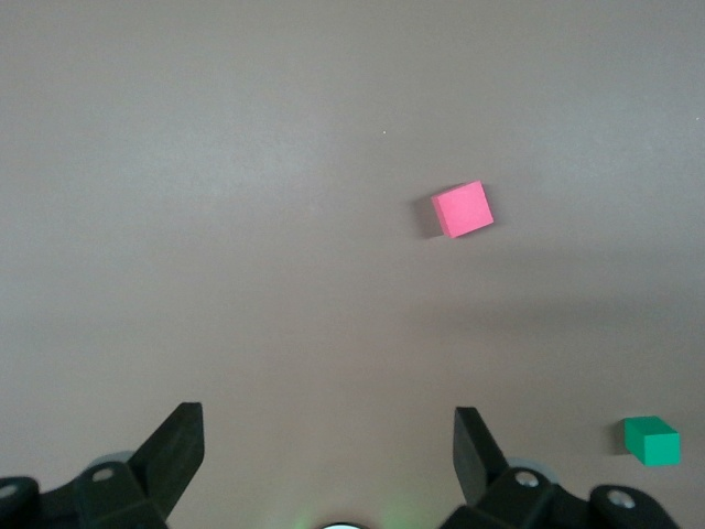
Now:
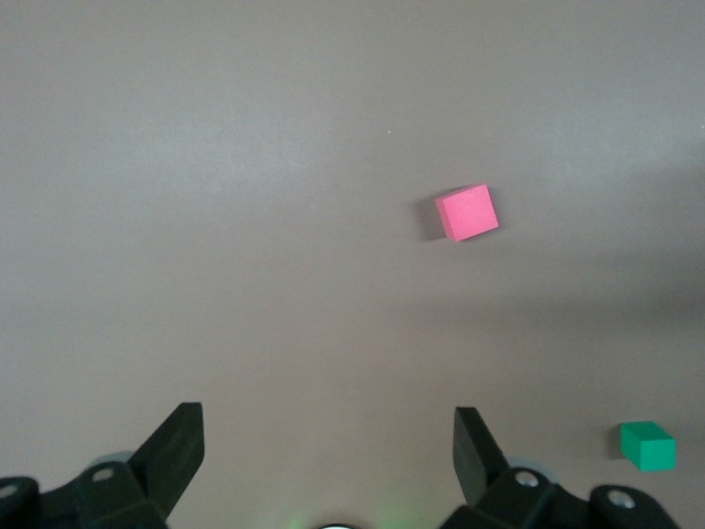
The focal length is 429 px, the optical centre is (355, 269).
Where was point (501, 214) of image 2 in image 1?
[496, 210]
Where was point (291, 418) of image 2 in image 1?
[294, 416]
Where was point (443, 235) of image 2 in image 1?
[439, 232]
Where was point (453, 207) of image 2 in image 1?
[448, 205]
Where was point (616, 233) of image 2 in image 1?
[613, 226]
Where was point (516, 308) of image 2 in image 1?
[514, 303]
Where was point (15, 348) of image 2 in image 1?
[27, 351]
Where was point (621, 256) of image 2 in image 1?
[619, 249]
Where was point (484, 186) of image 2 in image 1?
[478, 183]
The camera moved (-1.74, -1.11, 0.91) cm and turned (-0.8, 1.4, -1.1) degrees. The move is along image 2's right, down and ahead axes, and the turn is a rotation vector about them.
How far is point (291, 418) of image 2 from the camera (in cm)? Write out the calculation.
Same point in image 1: (294, 416)
Lens distortion: small
With the camera's turn undone = (294, 416) rotated by (0.8, -1.4, 1.1) degrees = (281, 409)
Shift in x = 281 − 291 = -10 px
Pixels from centre = 281 − 355 = -74 px
Depth = (focal length × move right − pixels from centre × move ahead) ÷ shift = (429 × (-1.74) − (-74) × 0.91) ÷ (-10) = (-746.46 − (-67.34)) ÷ (-10) = -679.12 ÷ (-10) = 67.9 cm
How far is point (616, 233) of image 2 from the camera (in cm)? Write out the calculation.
Same point in image 1: (613, 226)
Lens distortion: small
With the camera's turn undone = (613, 226) rotated by (0.8, -1.4, 1.1) degrees = (600, 225)
Shift in x = 600 − 616 = -16 px
Pixels from centre = 600 − 355 = 245 px
Depth = (focal length × move right − pixels from centre × move ahead) ÷ shift = (429 × (-1.74) − 245 × 0.91) ÷ (-16) = (-746.46 − 222.95) ÷ (-16) = -969.41 ÷ (-16) = 60.6 cm
